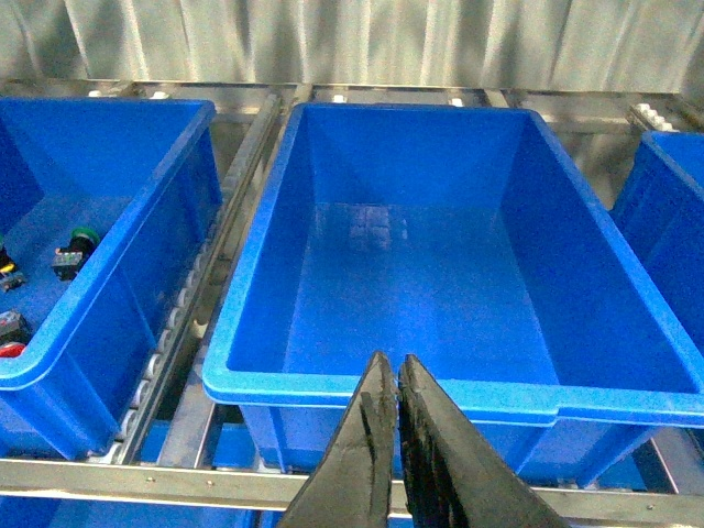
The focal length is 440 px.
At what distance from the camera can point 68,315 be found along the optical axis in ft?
1.083

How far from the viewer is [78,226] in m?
0.684

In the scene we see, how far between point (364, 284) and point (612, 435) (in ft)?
1.151

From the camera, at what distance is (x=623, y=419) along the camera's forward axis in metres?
0.286

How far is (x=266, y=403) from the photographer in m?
0.299

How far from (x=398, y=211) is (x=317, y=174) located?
0.494 feet

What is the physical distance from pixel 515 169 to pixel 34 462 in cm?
69.8

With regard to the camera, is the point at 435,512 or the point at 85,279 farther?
the point at 85,279

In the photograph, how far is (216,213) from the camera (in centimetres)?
65.9

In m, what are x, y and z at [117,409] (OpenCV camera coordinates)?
(-0.227, 0.135, 0.422)

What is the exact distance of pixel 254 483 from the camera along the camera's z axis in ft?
1.305

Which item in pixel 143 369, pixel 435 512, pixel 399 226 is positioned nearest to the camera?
pixel 435 512

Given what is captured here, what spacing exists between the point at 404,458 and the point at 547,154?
0.576m

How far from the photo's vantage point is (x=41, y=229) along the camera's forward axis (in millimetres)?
674

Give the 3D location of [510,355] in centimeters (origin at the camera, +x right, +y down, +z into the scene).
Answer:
(18.9, 10.1, 51.8)

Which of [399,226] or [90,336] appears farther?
[399,226]

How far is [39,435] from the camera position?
38.0 cm

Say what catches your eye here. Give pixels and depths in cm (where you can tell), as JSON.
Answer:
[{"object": "red cap", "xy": [10, 350]}, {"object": "empty crate", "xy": [528, 393]}, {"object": "green-capped switch", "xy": [75, 244], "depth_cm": 61.1}]
